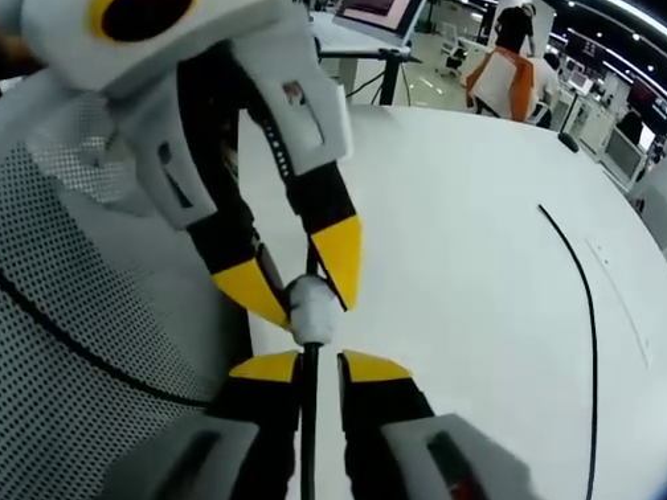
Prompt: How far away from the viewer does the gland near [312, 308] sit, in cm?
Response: About 11.8 cm.

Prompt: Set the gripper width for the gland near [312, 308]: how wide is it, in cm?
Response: 2.4 cm or so.

